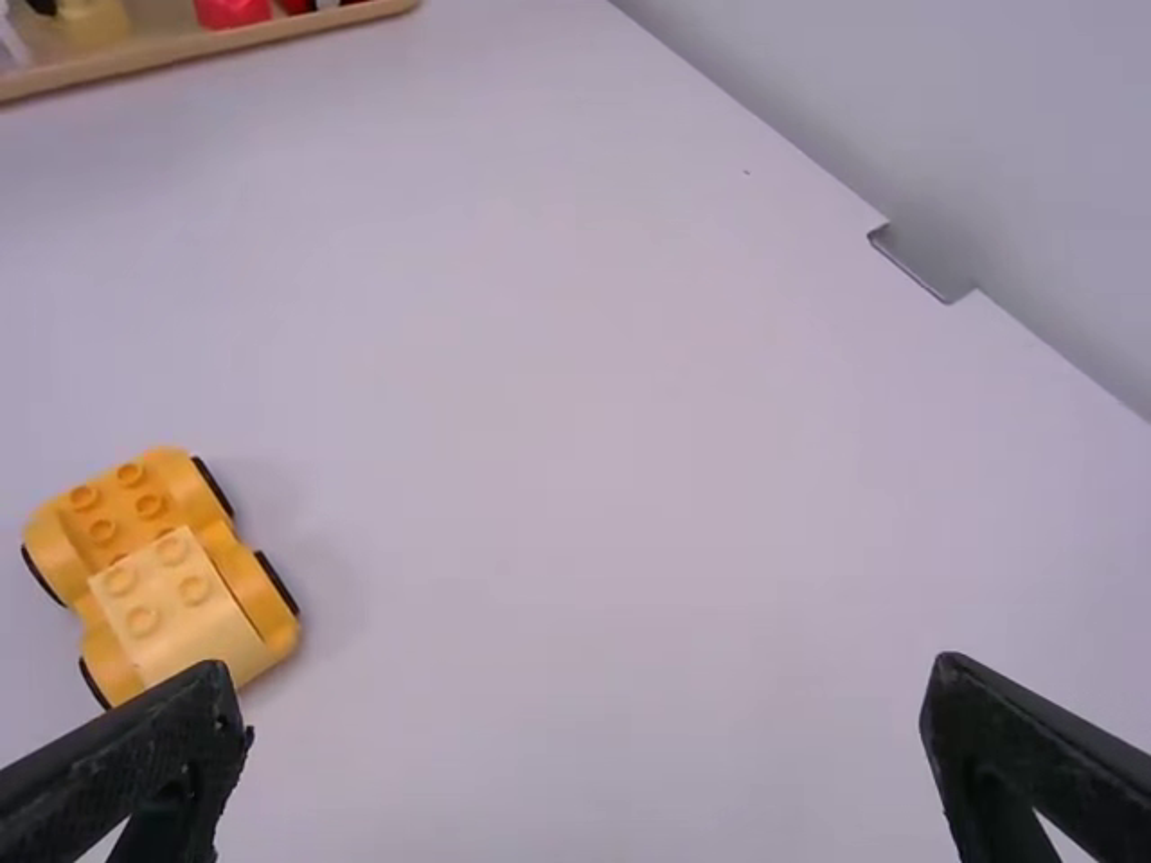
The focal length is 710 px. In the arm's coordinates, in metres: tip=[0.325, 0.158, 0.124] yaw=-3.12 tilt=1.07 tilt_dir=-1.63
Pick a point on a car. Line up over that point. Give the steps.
Car: at (178, 612)
Going straight down, the gripper lands at: (513, 831)
Gap right in the image ≈ -0.105 m
Gap up in the image ≈ 0.052 m
Image right, in the arm's axes = (cos(yaw), sin(yaw)) = (cos(-3.12), sin(-3.12)) = (-1.000, -0.022)
Image up, in the arm's axes = (-sin(yaw), cos(yaw)) = (0.022, -1.000)
Move = gap right * image right + gap up * image up = -0.105 * (-1.000, -0.022) + 0.052 * (0.022, -1.000) = (0.106, -0.050) m
Goal = tip + move = (0.325, 0.158) + (0.106, -0.050) = (0.431, 0.108) m
Distance to move = sqrt(0.106^2 + (-0.050)^2) = 0.117 m
Already lined up (within 0.02 m)? 0.117 >= 0.02, so no
